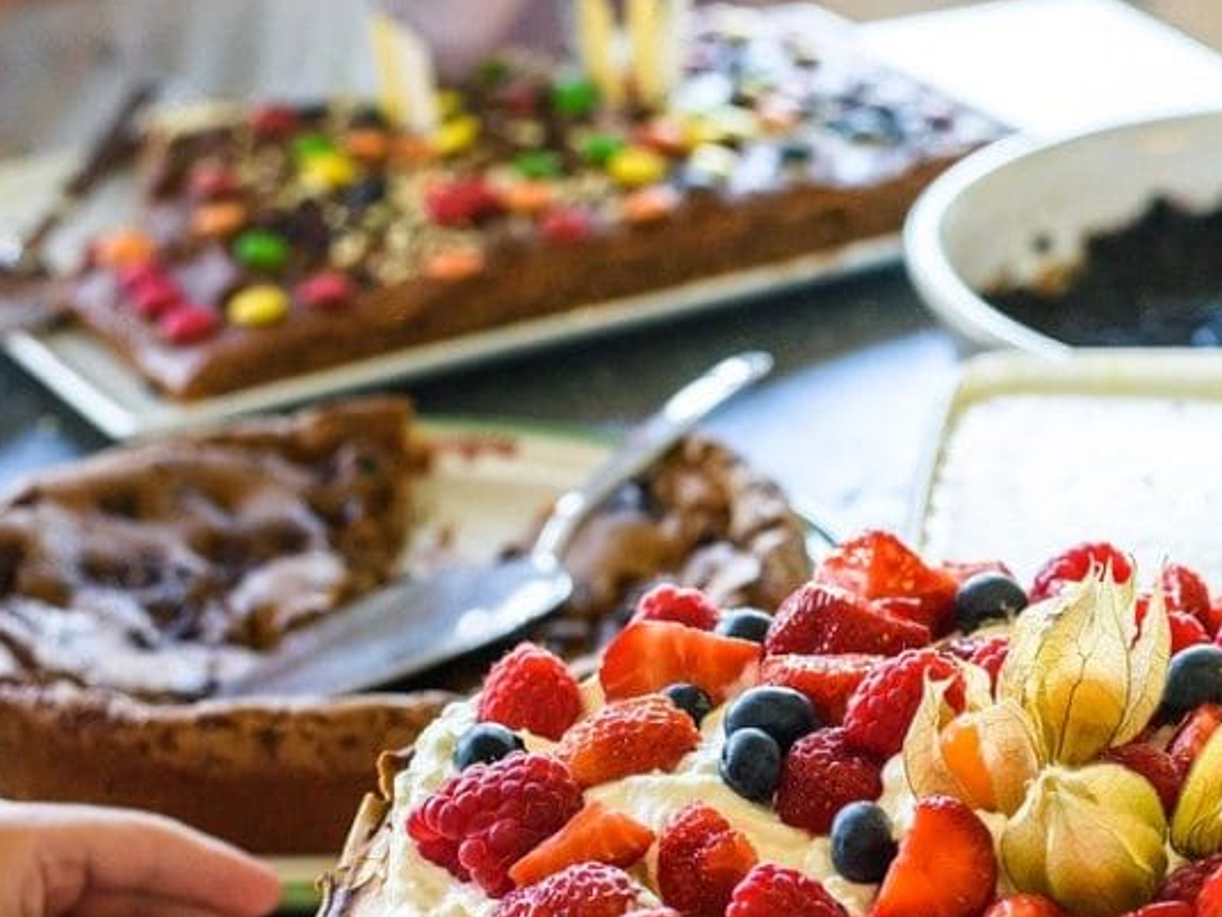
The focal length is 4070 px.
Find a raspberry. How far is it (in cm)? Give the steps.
Position in the image: (493, 817)
Opposite edges: (420, 854), (568, 778)
Size in the image = √((568 − 420)² + (854 − 778)²) = 166 px
Real size ≈ 2.9 cm
Depth = focal length × real size / size in the image = 4070 × 2.9 / 166 = 71.1 cm
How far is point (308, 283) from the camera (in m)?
1.16
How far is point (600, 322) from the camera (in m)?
1.19
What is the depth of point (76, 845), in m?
0.83
